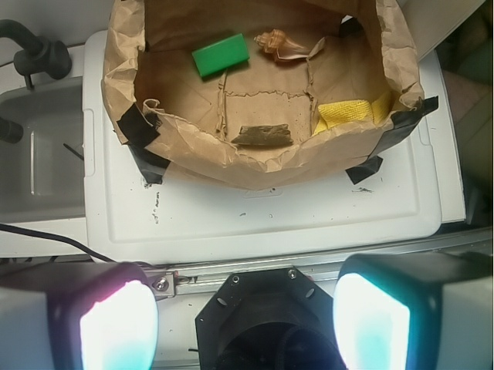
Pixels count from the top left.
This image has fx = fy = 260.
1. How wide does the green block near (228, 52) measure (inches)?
1.2 in
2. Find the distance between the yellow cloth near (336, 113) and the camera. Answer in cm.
26.0 cm
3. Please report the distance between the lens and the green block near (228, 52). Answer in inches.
11.3 in
